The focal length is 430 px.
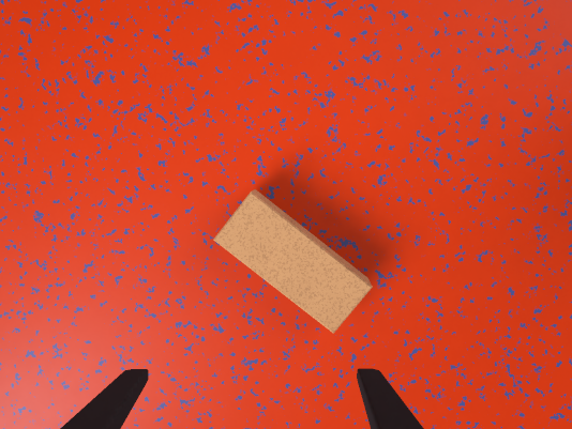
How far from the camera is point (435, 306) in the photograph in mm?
253

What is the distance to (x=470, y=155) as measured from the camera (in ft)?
0.795

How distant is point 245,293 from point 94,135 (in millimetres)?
127

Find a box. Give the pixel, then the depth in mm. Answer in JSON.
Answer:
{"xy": [294, 261], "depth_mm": 235}

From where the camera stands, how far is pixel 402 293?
0.254 meters

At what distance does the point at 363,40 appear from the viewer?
239 millimetres

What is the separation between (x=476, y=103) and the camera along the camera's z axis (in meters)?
0.239

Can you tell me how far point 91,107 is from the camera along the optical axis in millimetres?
251

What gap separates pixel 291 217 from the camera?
0.827ft

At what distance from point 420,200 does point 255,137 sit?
0.101 m

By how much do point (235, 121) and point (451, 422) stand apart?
0.719 feet

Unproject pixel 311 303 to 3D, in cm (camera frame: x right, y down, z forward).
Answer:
(1.4, 4.8, 23.7)

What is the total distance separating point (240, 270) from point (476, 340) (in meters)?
0.144

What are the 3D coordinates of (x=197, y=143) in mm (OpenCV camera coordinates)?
(-51, -41, 250)

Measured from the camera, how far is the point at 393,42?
238 millimetres

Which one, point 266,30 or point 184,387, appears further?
point 184,387
